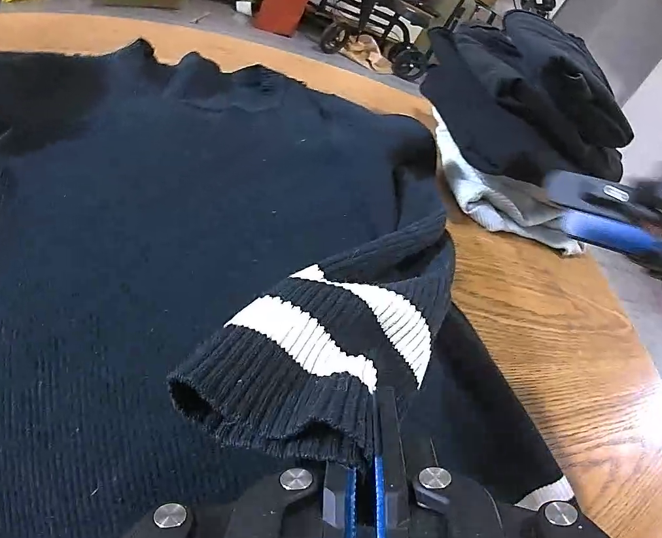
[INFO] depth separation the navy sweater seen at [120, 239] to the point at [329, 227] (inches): 2.6
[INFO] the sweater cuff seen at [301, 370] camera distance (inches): 4.6
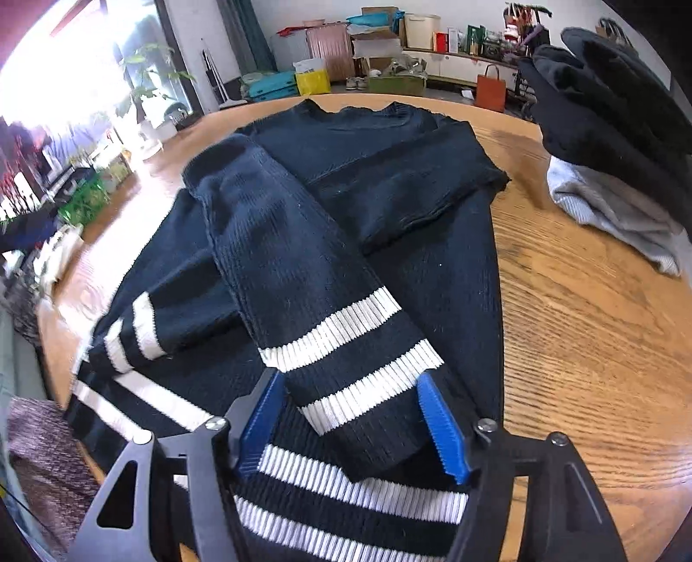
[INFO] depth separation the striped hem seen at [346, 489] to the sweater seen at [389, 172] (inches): 4.1
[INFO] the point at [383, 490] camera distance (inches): 3.5
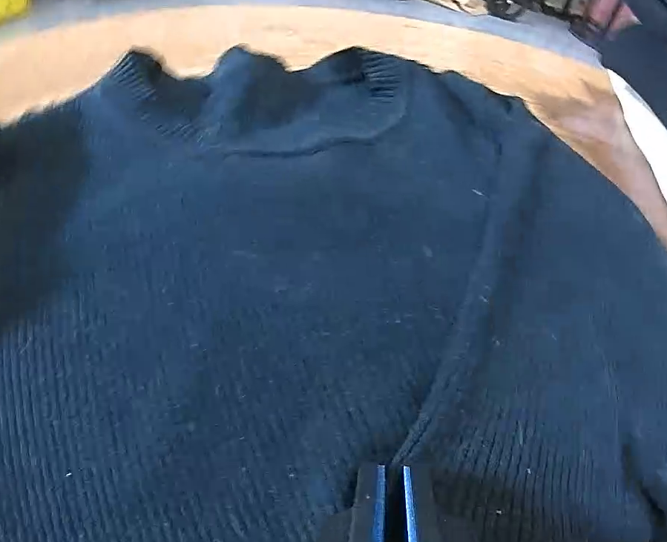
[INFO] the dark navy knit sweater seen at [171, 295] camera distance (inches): 6.0
